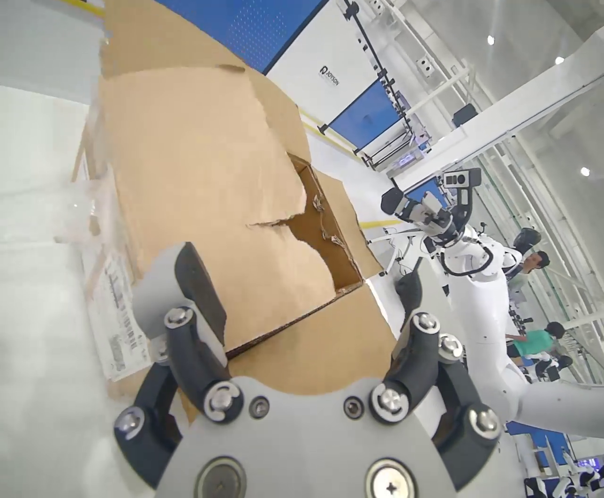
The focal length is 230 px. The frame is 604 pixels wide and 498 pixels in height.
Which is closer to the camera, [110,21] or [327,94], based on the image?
[110,21]

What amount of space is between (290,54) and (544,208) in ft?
27.54

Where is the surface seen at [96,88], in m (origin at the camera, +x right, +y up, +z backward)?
(-0.165, 0.125, -0.161)

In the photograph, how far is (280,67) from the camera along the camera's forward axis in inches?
87.53

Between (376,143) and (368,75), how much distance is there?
1.99 m

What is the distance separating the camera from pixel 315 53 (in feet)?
7.34

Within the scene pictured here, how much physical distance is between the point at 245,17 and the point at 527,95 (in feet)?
21.19

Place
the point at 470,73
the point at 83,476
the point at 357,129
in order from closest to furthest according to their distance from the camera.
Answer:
the point at 83,476, the point at 357,129, the point at 470,73

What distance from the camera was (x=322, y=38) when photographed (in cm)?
210.7

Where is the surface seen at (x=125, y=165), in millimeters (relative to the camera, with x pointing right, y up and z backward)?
(-129, 59, -153)

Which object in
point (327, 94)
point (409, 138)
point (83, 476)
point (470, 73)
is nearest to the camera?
point (83, 476)

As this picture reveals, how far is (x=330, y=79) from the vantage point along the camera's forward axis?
2642mm

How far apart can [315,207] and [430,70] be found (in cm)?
914.4

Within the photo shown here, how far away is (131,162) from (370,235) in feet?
10.29

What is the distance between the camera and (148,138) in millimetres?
172

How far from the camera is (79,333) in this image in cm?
20.7

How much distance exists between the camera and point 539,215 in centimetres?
642.6

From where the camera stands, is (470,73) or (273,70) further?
(470,73)

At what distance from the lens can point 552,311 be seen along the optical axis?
604.3 centimetres

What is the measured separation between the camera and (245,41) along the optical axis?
184.8cm

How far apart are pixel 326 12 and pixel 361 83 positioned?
116.3 centimetres

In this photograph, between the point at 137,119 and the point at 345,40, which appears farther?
the point at 345,40

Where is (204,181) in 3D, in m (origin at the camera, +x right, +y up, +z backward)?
(-0.089, 0.059, -0.192)
